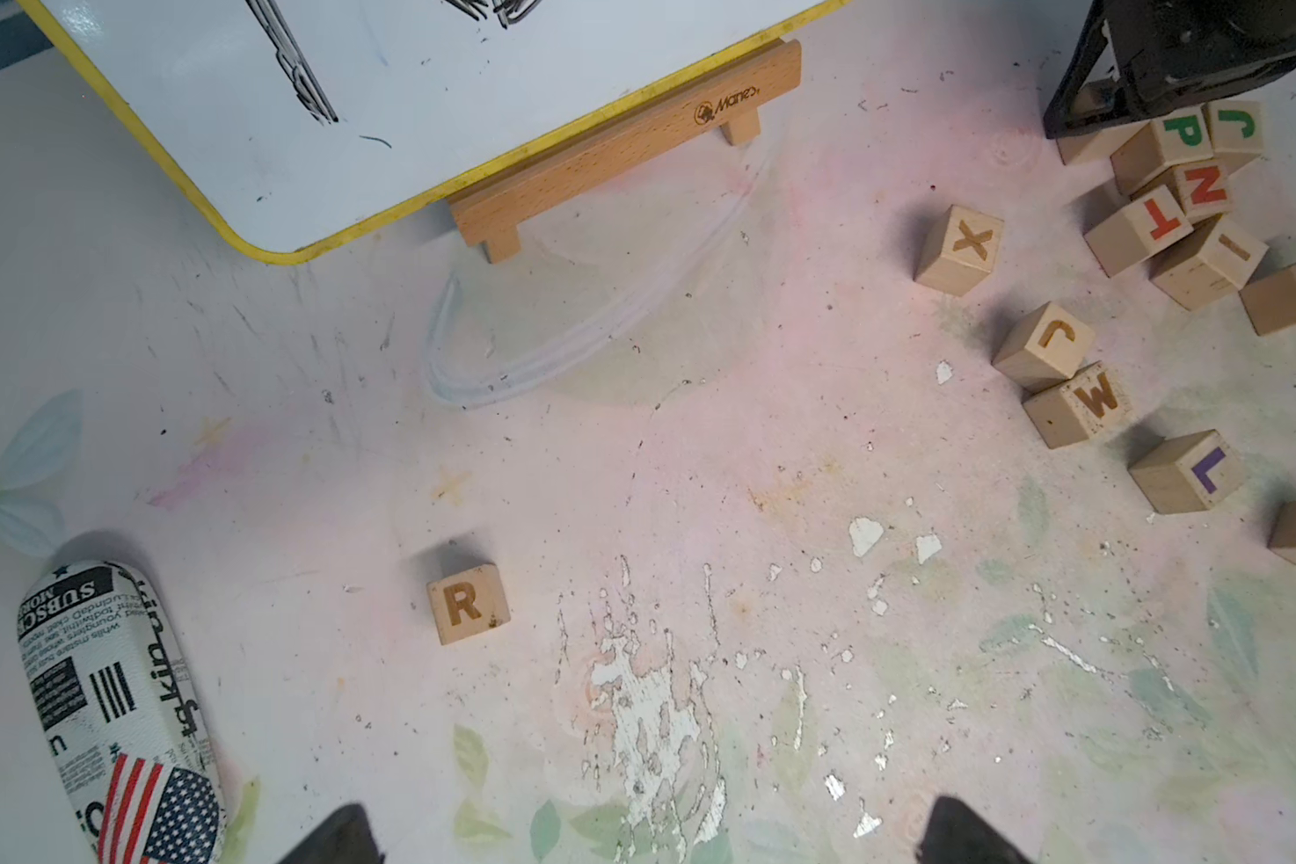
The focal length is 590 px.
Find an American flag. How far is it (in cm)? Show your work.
Location: (159, 807)
Opposite edges: (103, 825), (213, 849)
Span in pixels = √((213 - 103)² + (849 - 825)²) = 113 px
Physical span ≈ 5.1 cm
Depth = focal length × physical span / span in pixels = 590 × 5.1 / 113 = 26.6 cm
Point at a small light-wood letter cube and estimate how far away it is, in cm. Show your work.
Location: (469, 606)
Opposite edges: (433, 615), (503, 591)
Span in pixels = √((503 - 433)² + (615 - 591)²) = 74 px
Physical span ≈ 3.5 cm
Depth = focal length × physical span / span in pixels = 590 × 3.5 / 74 = 27.9 cm
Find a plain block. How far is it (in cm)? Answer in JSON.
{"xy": [1044, 350], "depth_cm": 30.9}
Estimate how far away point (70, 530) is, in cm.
31.9
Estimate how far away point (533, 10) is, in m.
0.25
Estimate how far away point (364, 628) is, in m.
0.32
